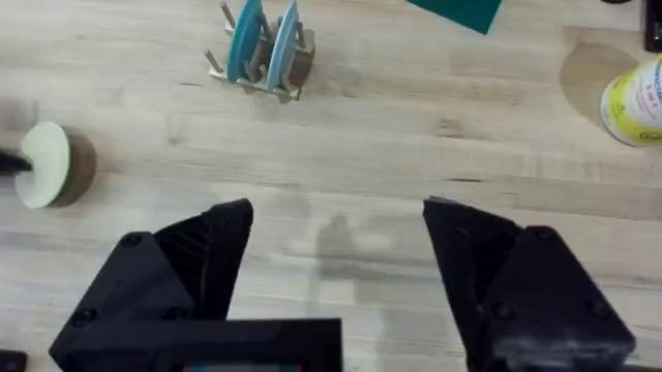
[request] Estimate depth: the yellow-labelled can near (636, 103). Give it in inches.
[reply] Approximately 18.0 inches.
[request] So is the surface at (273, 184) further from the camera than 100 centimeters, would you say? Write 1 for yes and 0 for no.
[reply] 0
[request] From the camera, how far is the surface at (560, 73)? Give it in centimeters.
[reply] Approximately 53.3 centimeters.
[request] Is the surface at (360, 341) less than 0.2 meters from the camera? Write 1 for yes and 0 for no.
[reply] 0
